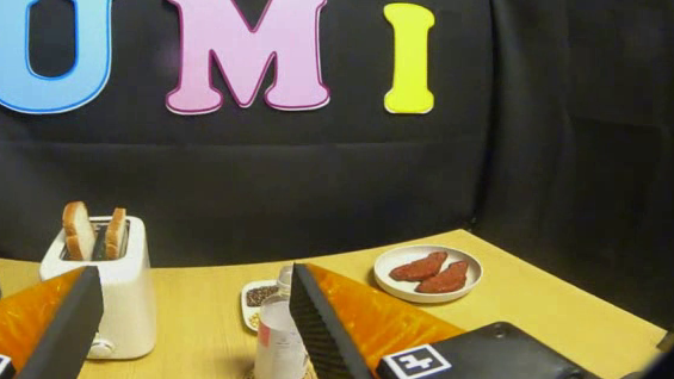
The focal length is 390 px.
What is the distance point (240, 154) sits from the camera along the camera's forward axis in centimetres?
74.9

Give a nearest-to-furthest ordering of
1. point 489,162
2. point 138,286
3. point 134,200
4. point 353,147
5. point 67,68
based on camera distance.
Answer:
point 138,286 < point 67,68 < point 134,200 < point 353,147 < point 489,162

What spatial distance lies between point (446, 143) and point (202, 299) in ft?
2.49

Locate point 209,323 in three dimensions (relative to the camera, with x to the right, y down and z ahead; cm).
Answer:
(-16.3, 22.8, 51.6)

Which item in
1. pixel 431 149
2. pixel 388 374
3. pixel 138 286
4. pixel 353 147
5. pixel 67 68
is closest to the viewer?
pixel 388 374

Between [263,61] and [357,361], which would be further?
[263,61]

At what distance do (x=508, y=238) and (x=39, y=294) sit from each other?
1246mm

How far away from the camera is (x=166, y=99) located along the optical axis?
25.45 inches

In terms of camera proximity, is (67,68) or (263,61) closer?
(67,68)

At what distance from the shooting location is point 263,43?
0.71 metres

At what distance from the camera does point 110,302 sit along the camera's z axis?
353mm

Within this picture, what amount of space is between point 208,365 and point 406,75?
0.81m

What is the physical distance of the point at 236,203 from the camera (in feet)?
2.54

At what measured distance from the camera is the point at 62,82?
540 millimetres

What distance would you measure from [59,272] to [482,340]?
0.42 metres

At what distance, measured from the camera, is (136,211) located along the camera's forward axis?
0.68m

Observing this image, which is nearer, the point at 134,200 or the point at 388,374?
the point at 388,374

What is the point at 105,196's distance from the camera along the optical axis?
0.64 m

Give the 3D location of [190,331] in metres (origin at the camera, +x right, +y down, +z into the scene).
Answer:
(-0.180, 0.235, 0.485)

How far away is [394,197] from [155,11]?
731mm

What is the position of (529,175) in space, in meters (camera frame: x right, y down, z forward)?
(0.592, -0.011, 1.093)

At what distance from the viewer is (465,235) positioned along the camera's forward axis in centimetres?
89.6

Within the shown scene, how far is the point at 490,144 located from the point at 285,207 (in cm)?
70.6
